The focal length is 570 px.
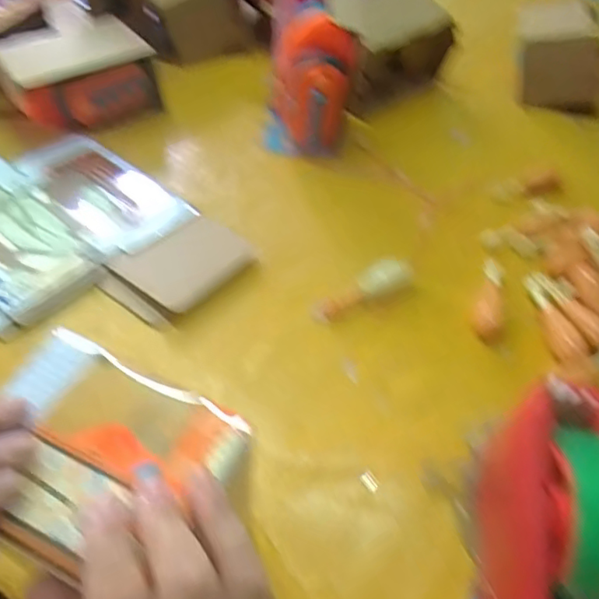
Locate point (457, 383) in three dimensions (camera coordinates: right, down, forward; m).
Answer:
(0.136, 0.072, 0.487)

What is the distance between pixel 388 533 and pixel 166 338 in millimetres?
241

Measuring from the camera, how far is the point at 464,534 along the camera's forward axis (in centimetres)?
39.9

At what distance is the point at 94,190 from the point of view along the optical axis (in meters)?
0.60

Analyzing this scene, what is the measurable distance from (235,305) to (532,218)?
338 millimetres

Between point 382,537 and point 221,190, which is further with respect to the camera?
point 221,190

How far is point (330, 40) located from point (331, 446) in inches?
16.28

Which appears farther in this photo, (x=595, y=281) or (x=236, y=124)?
(x=236, y=124)

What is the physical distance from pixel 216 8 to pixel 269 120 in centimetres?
20.5

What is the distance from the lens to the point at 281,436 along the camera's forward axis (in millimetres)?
448

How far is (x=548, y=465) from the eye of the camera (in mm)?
344

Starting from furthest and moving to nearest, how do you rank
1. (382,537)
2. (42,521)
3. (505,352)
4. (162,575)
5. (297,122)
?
(297,122) > (505,352) > (382,537) > (42,521) > (162,575)

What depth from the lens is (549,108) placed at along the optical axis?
77.1 cm

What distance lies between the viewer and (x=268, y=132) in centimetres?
69.0

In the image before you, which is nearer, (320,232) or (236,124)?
(320,232)

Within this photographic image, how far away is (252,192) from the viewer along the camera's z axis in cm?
63.3

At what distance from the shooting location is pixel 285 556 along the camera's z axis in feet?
1.28

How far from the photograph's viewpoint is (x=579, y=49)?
2.438 feet

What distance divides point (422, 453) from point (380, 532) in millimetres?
73

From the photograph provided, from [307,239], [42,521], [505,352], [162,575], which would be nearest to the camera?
[162,575]

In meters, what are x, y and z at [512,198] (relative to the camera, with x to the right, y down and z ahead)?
(0.236, -0.112, 0.631)

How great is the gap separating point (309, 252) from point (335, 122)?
0.602ft

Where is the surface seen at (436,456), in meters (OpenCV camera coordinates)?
(0.107, 0.122, 0.444)
